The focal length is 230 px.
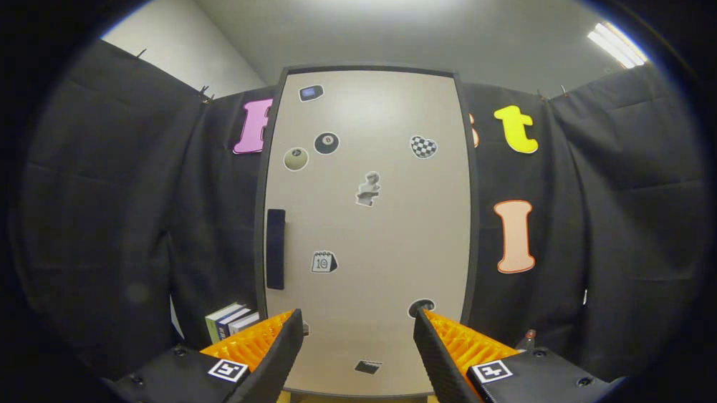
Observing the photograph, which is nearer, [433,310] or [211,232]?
[433,310]

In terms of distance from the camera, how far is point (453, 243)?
0.358 metres

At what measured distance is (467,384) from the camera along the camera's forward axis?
0.171 ft

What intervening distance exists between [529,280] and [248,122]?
1.501m

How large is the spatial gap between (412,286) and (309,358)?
26.3 cm

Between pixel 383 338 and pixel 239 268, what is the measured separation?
76.7 cm

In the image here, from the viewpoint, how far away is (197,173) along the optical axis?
0.948 metres

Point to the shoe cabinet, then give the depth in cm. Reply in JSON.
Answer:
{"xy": [367, 390], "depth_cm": 33.9}

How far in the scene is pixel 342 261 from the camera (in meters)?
0.365

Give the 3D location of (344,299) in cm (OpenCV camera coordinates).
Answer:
(-2.4, 18.6, 35.7)

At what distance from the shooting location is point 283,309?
1.168 feet

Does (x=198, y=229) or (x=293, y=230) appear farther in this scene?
(x=198, y=229)

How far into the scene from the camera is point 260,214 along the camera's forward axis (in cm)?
38.0

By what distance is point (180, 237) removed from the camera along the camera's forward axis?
88.2cm

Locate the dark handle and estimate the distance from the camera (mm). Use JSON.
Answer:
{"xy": [275, 248], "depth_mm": 346}

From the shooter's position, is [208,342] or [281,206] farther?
[208,342]

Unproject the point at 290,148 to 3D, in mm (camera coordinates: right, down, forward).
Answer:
(-120, -109, 396)

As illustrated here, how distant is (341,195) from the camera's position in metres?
0.379

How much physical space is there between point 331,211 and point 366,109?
0.220 metres
